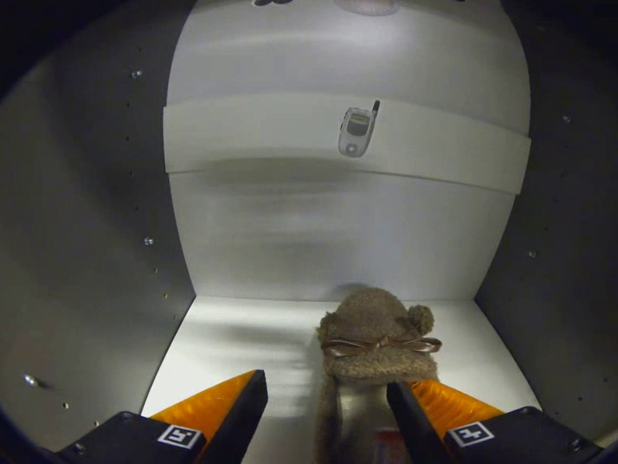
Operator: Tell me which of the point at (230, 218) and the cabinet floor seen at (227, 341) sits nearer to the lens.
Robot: cabinet floor seen at (227, 341)
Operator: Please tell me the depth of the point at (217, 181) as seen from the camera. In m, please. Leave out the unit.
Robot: 0.216
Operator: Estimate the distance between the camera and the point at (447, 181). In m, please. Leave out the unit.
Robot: 0.210
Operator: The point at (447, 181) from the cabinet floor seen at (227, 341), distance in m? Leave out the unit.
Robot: 0.251
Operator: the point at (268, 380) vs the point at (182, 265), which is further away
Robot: point at (182, 265)
